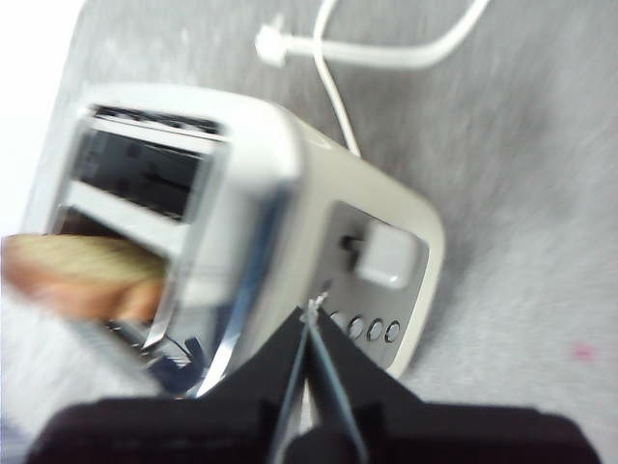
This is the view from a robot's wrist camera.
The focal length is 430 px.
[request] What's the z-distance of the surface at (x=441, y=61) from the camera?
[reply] 35.3 centimetres
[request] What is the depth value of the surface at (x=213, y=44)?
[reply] 56.6 centimetres
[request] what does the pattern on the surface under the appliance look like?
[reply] it's a mottled grey with lighter and darker patches.
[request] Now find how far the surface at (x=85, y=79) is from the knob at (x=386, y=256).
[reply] 82.0 centimetres
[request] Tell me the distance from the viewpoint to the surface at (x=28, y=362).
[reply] 67.8 centimetres
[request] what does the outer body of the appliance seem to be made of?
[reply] smooth plastic, by the look of it
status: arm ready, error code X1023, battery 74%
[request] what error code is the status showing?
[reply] the error code is X1023.
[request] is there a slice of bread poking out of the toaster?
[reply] yes, a slice is sticking out of one of the slots.
